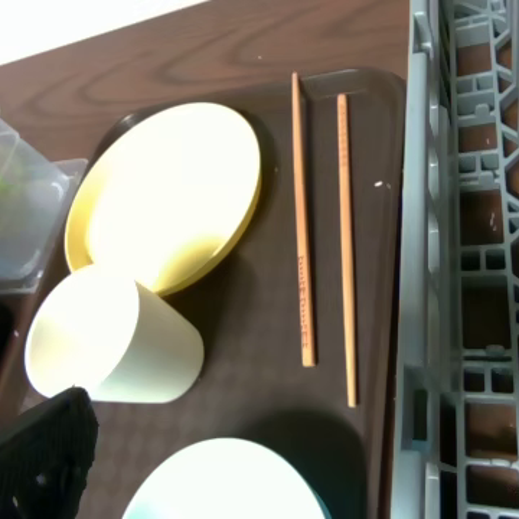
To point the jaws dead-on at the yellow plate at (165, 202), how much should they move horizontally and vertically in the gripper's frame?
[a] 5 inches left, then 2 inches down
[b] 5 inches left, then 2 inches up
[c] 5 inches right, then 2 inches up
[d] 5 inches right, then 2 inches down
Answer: [a] 5 inches left, then 2 inches down
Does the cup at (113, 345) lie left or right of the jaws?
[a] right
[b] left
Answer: [b] left
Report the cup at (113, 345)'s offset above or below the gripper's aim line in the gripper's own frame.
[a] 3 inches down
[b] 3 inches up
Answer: [a] 3 inches down
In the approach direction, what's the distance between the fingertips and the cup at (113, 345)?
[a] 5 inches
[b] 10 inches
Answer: [a] 5 inches
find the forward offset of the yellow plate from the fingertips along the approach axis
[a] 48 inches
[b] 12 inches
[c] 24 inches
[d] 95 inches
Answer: [b] 12 inches
